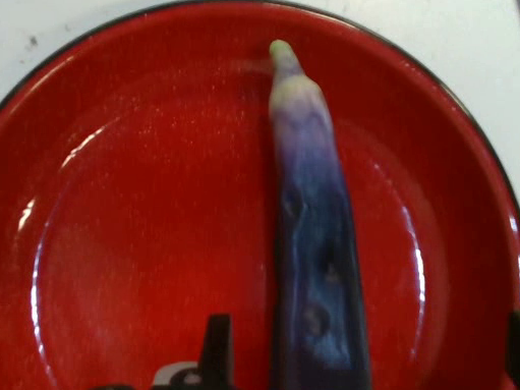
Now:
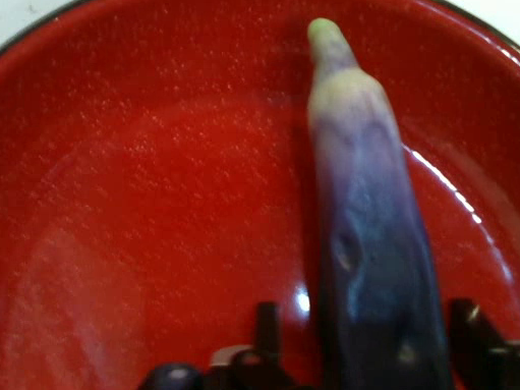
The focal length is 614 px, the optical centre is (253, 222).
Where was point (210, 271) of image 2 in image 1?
[196, 222]
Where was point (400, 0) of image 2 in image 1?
[335, 28]
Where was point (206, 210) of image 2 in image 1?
[194, 178]
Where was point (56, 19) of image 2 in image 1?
[89, 38]
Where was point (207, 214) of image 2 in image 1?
[195, 181]
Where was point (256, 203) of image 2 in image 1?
[232, 173]
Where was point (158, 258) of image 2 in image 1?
[158, 212]
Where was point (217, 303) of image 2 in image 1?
[201, 246]
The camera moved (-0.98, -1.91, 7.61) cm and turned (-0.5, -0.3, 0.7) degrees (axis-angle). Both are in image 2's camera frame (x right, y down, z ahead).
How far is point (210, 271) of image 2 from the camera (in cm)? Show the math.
Match in image 1: (196, 222)
Lens distortion: small
Without the rotation = (196, 222) rotated by (0.5, 0.3, -0.7) degrees = (199, 217)
Shift in y = 217 - 271 = -54 px
Pixels from centre = 217 - 222 = -5 px
Depth = (focal length · move down - pixels from centre · move ahead) / shift = (614 · (-1.91) - (-5) · 7.61) / (-54) = (-1172.74 - (-38.05)) / (-54) = -1134.69 / (-54) = 21.0 cm
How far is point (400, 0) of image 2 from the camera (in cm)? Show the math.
Match in image 1: (335, 28)
Lens distortion: small
Without the rotation = (335, 28) rotated by (0.5, 0.3, -0.7) degrees = (336, 21)
Shift in x = 336 - 400 = -64 px
Pixels from centre = 336 - 253 = 83 px
Depth = (focal length · move right - pixels from centre · move ahead) / shift = (614 · (-0.98) - 83 · 7.61) / (-64) = (-601.72 - 631.63) / (-64) = -1233.35 / (-64) = 19.3 cm
